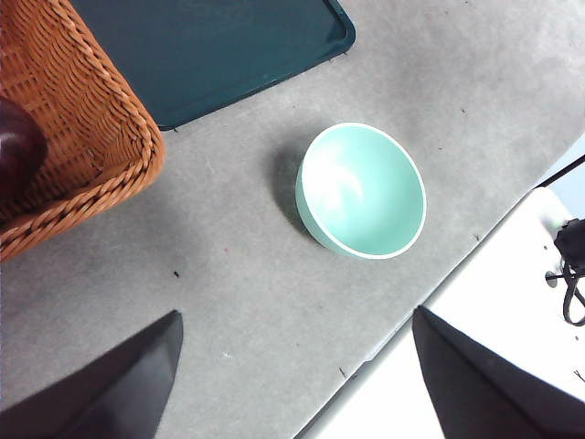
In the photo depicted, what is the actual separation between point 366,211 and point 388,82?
0.168 meters

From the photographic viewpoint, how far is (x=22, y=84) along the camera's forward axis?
0.994ft

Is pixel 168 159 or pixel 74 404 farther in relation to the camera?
pixel 168 159

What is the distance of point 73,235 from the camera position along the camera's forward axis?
297 millimetres

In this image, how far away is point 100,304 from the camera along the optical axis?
0.956 feet

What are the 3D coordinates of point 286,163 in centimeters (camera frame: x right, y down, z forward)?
(-1.2, -5.3, 38.7)

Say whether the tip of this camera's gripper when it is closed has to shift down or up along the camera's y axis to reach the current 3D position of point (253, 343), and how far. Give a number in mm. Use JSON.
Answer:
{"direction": "down", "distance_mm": 67}

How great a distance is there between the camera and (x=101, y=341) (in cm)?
28.5

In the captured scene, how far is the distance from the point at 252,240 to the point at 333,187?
100mm

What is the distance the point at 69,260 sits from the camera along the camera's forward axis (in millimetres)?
291

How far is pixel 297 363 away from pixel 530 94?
495 mm

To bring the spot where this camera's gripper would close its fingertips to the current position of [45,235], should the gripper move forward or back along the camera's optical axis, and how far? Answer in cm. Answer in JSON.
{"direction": "forward", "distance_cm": 11.4}

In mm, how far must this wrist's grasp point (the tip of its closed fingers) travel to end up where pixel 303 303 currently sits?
234

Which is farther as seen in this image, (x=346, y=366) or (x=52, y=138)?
(x=346, y=366)

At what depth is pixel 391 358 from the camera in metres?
0.372

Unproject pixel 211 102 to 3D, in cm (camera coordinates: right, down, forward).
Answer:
(-7.7, -10.3, 36.5)

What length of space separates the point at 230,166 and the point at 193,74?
3.51 inches

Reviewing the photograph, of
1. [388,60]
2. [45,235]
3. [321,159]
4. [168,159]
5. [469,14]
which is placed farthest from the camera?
[469,14]

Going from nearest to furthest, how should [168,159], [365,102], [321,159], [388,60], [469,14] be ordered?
[168,159]
[321,159]
[365,102]
[388,60]
[469,14]

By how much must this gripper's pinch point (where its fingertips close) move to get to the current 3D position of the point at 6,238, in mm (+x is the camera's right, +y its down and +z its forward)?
(-160, -20, 103)

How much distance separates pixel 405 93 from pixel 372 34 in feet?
0.262

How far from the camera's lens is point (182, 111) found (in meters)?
0.353

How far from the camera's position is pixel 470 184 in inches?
18.81

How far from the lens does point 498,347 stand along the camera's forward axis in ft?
1.397

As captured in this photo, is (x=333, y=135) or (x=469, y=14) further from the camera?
(x=469, y=14)

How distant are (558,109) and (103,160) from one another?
23.58 inches

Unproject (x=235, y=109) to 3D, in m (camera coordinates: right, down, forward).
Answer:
(-0.059, -0.102, 0.380)
